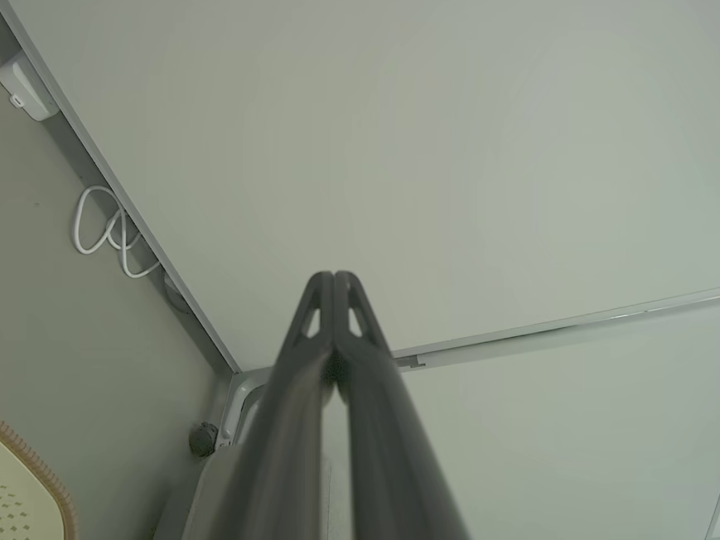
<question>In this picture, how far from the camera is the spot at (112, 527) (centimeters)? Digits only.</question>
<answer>61.0</answer>
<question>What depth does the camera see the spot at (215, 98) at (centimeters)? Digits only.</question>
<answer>60.3</answer>
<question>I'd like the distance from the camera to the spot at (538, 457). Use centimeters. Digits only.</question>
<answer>109.7</answer>
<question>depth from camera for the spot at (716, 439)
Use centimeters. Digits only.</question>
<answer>101.1</answer>
